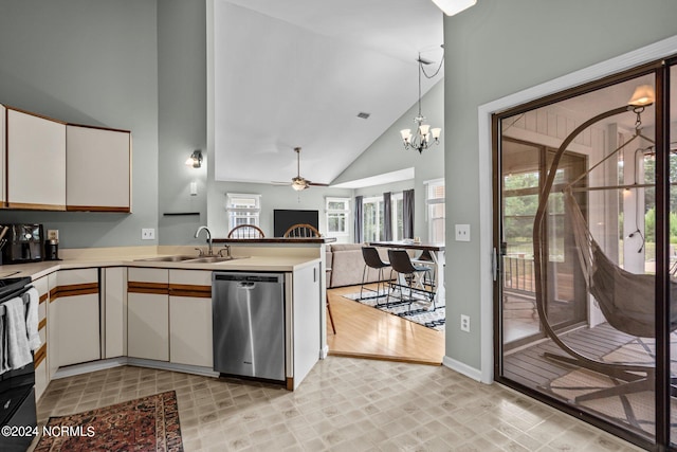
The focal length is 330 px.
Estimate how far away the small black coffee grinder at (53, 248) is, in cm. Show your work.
Edge pixels: (52, 239), (52, 260)
True size ≈ 18.2 cm
Size in the image = 260 − 239 = 21 px
Depth = focal length × true size ÷ size in the image = 330 × 18.2 ÷ 21 = 286.0 cm
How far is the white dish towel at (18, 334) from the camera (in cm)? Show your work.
Edge pixels: (9, 300), (18, 368)
True size ≈ 32.3 cm
Size in the image = √((18 − 9)² + (368 − 300)²) = 69 px
Depth = focal length × true size ÷ size in the image = 330 × 32.3 ÷ 69 = 154.5 cm
